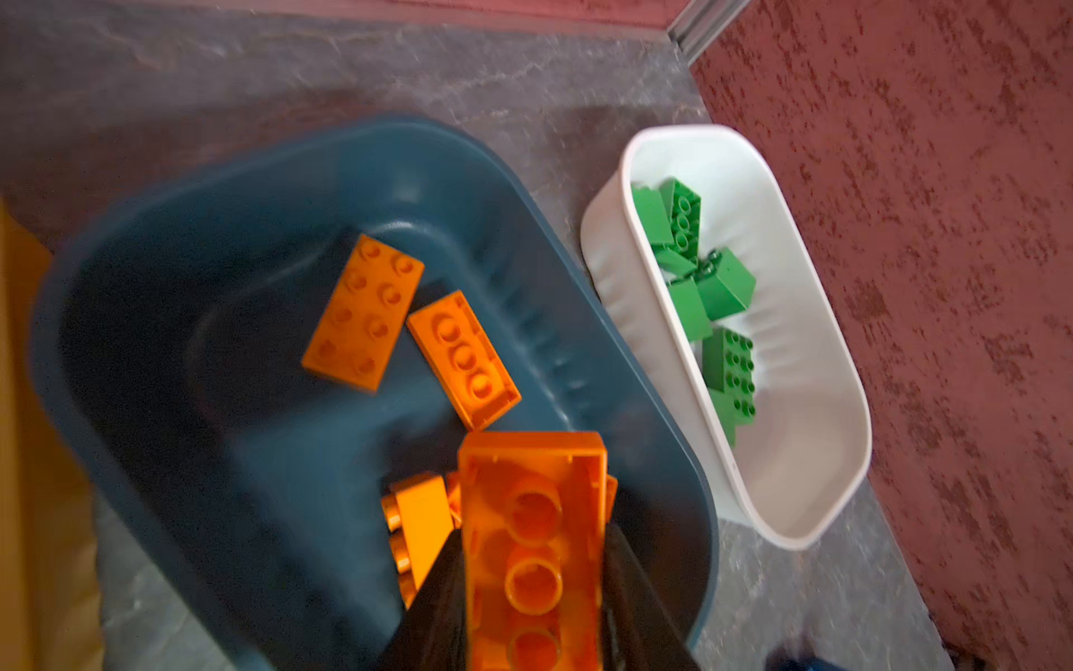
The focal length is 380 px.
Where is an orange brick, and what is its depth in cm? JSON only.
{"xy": [445, 327], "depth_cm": 19.9}
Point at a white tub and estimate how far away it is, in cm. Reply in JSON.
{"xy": [788, 478], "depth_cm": 26.9}
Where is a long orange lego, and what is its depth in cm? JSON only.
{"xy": [355, 336], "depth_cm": 16.9}
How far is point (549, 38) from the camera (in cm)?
30.6
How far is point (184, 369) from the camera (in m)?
0.150
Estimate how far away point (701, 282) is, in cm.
29.0
